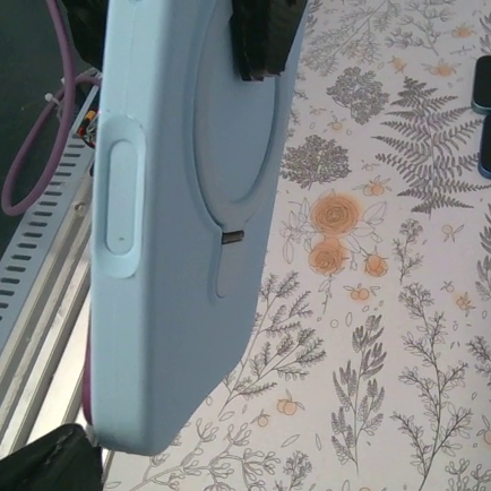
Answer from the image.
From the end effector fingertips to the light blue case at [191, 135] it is 6 centimetres.
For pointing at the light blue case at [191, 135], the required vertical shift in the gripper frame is up.
